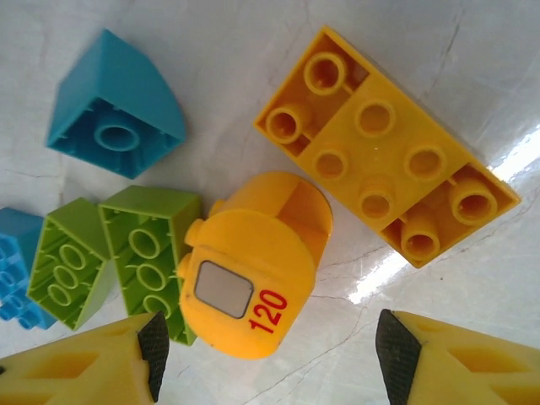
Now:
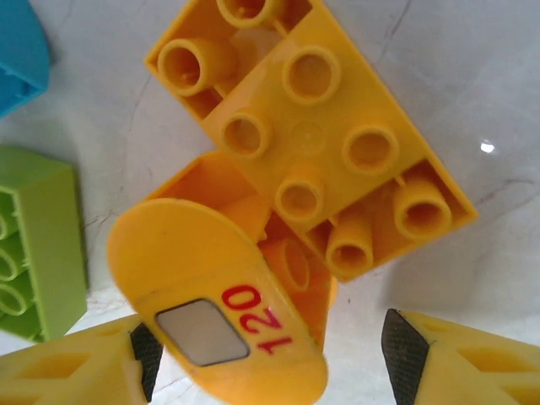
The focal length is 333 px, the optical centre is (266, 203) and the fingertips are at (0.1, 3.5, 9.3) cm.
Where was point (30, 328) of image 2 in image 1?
[175, 330]
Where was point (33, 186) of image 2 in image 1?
[179, 212]
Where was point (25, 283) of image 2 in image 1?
[170, 293]
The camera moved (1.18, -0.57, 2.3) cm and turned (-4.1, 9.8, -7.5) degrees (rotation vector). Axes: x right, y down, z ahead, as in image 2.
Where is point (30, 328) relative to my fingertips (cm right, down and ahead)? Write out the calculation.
Same point in image 1: (175, 330)
Lens distortion: small
With the camera's turn undone = (175, 330) rotated by (4.1, -9.8, 7.5) degrees = (98, 294)
Disparity in x = 98 - 30 = 68 px
Pixels from centre = 98 - 266 = -168 px
Depth = (focal length * move right - pixels from centre * move ahead) / disparity = (333 * 1.18 - (-168) * 2.3) / 68 = (392.94 - (-386.4)) / 68 = 779.34 / 68 = 11.5 cm
Right of the camera = (x - centre x) * depth / focal length = (30 - 266) * 11.5 / 333 = -8.2 cm
Down from the camera = (y - centre y) * depth / focal length = (328 - 203) * 11.5 / 333 = 4.3 cm
From the fingertips = (right, down, depth) - fingertips = (-8.2, 4.3, 11.5) - (0.1, 3.5, 9.3) = (-8.3, 0.8, 2.2) cm
Is that point where the fingertips would close? no
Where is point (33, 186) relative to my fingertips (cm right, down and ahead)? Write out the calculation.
Same point in image 1: (179, 212)
Lens distortion: small
With the camera's turn undone = (179, 212) rotated by (4.1, -9.8, 7.5) degrees = (116, 172)
Disparity in x = 116 - 33 = 83 px
Pixels from centre = 116 - 266 = -150 px
Depth = (focal length * move right - pixels from centre * move ahead) / disparity = (333 * 1.18 - (-150) * 2.3) / 83 = (392.94 - (-345)) / 83 = 737.94 / 83 = 8.9 cm
Right of the camera = (x - centre x) * depth / focal length = (33 - 266) * 8.9 / 333 = -6.2 cm
Down from the camera = (y - centre y) * depth / focal length = (186 - 203) * 8.9 / 333 = -0.5 cm
From the fingertips = (right, down, depth) - fingertips = (-6.2, -0.5, 8.9) - (0.1, 3.5, 9.3) = (-6.3, -4.0, -0.4) cm
Is that point where the fingertips would close? no
